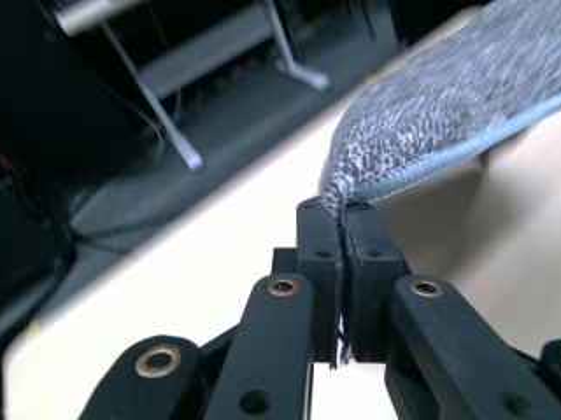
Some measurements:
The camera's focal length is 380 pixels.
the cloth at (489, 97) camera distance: 0.108 meters
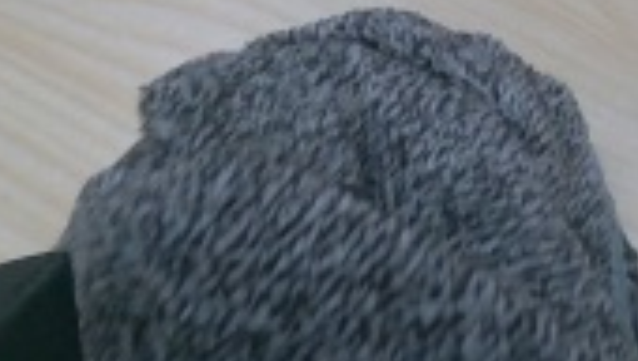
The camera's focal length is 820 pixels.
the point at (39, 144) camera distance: 0.213 meters
